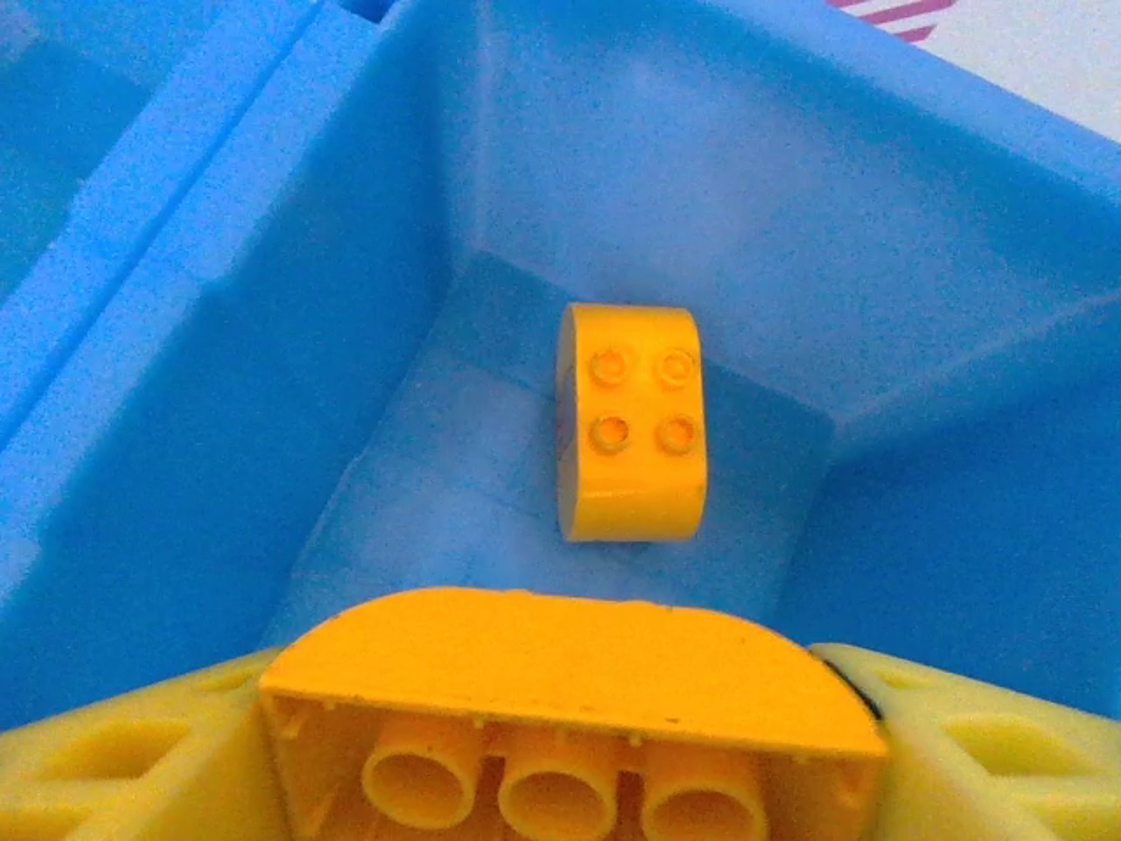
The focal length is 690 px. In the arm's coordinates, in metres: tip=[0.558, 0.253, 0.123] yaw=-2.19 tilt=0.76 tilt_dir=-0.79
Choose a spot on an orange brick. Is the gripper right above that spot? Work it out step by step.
Orange brick: at (561, 664)
Spot straight below the gripper: (563, 682)
Error right in the picture ≈ -0.005 m
Error up in the picture ≈ 0.004 m
Picture right, in the arm's axes = (cos(yaw), sin(yaw)) = (cos(-2.19), sin(-2.19)) = (-0.580, -0.814)
Picture up, in the arm's axes = (-sin(yaw), cos(yaw)) = (0.814, -0.580)
Move = error right × picture right + error up × picture up = -0.005 × (-0.580, -0.814) + 0.004 × (0.814, -0.580) = (0.006, 0.002) m
New position = tip + move = (0.558, 0.253) + (0.006, 0.002) = (0.564, 0.255) m
Length of the move = √(0.006² + 0.002²) = 0.006 m
Lined up (within 0.02 m)? 0.006 < 0.02, so yes
